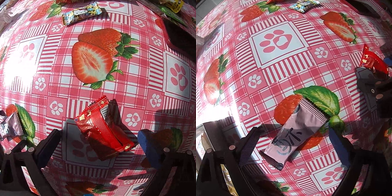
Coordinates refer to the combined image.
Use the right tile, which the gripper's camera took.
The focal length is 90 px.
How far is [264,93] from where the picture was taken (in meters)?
0.112

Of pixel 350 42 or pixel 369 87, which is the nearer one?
pixel 369 87

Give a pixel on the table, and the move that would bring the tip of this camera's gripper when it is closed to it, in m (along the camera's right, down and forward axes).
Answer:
[281,72], offset (-0.016, -0.073, -0.016)

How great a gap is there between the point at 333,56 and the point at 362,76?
0.056 meters

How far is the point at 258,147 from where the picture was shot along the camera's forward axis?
0.359 feet

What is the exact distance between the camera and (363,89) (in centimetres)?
9.9

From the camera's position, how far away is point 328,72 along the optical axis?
0.112 metres

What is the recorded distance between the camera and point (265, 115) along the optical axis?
0.364ft

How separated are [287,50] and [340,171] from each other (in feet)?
0.684

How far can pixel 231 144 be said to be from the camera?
0.367 ft

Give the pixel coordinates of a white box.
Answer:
(198, 140)

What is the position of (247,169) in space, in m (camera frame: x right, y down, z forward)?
(-0.081, 0.122, 0.110)

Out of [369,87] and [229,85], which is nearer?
[369,87]

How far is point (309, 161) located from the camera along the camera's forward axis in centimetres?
10.9

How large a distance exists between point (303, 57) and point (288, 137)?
100 millimetres

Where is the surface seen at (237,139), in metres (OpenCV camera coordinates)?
(-0.086, 0.063, 0.111)

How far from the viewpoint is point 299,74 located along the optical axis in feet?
0.368

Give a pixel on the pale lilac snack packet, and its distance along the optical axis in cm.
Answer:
(296, 131), 9.9 cm

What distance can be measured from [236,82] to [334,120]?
144mm
